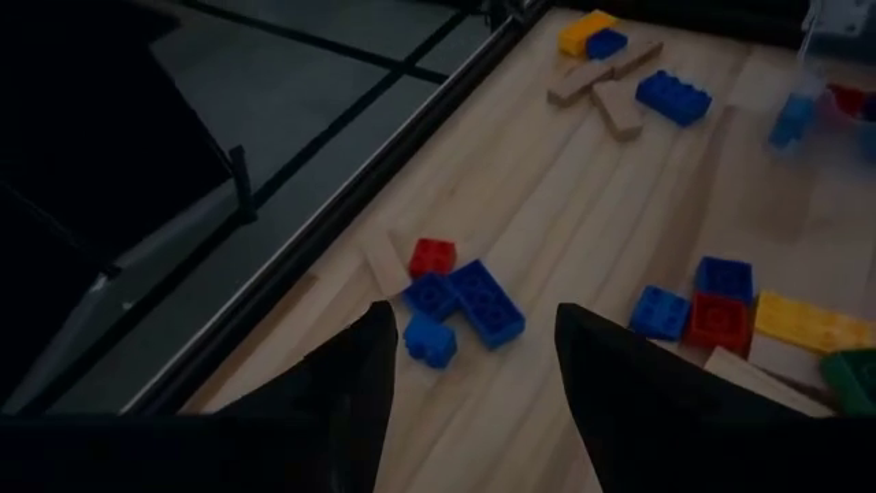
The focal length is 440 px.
> If the yellow brick at pixel (801, 323) switched sides relative to the gripper, would it end up on the camera's left?
yes
> Splitting the photo down the middle, which half would be safe to throw away if the green brick at pixel (850, 364) is needed, right or left?
left
